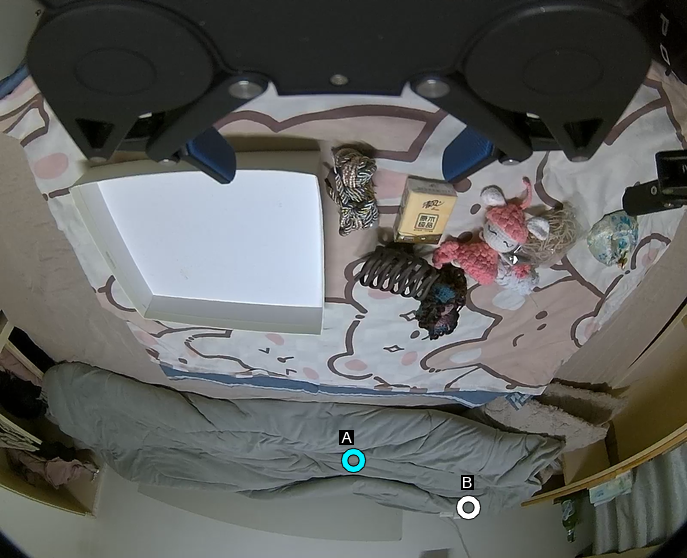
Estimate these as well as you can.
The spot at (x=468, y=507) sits 0.79 m from the camera.
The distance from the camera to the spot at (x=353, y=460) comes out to 0.85 m.
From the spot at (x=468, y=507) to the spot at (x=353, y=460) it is 0.48 m.
